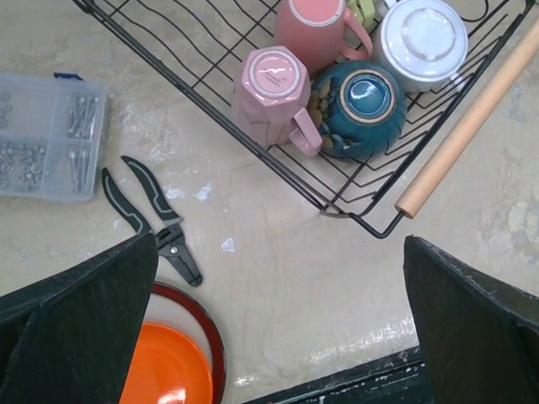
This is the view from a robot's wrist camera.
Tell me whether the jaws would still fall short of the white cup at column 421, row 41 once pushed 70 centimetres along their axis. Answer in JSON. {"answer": false}
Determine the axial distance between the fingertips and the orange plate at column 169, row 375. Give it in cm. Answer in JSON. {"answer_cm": 6.0}
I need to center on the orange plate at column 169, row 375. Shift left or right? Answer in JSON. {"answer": "left"}
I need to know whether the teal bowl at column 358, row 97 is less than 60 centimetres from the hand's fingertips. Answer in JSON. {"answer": true}
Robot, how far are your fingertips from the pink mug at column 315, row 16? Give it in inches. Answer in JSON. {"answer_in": 12.8}
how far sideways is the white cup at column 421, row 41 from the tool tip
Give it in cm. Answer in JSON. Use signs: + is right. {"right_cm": 14.7}
